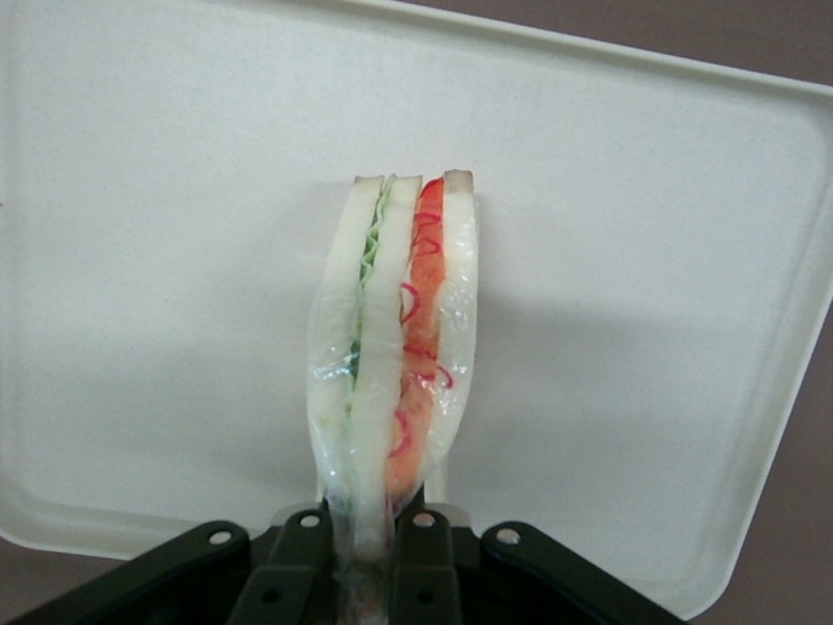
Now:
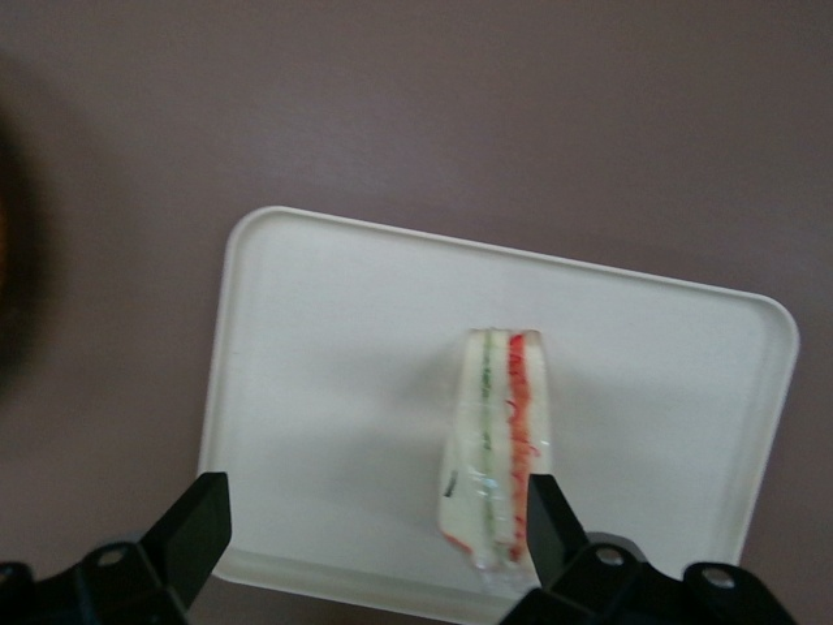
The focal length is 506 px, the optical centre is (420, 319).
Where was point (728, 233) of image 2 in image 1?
out of view
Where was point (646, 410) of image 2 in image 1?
[639, 281]
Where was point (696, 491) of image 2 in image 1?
[707, 398]
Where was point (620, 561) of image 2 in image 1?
on the gripper
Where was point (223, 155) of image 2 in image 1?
out of view
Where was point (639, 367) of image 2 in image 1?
[631, 214]
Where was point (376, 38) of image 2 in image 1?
out of view
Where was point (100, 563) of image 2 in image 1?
on the gripper
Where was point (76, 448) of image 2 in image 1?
out of view
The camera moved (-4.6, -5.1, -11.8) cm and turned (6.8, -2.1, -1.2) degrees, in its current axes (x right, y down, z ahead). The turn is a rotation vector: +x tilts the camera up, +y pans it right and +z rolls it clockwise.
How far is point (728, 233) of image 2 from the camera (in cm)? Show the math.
Match in image 1: out of view, so can't triangulate
Depth by eye ≈ 33.0 cm
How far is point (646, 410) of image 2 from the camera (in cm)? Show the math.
Match in image 1: (639, 281)
Lens distortion: small
Without the rotation = (639, 281) rotated by (-6.8, 2.1, 1.2) degrees = (661, 346)
Parallax in y = 346 - 410 = -64 px
Pixels from centre = 346 - 319 = 27 px
Depth = (focal length * move down - pixels from centre * move ahead) / parallax = (506 * (-5.1) - 27 * (-11.8)) / (-64) = (-2580.6 - (-318.6)) / (-64) = -2262 / (-64) = 35.3 cm
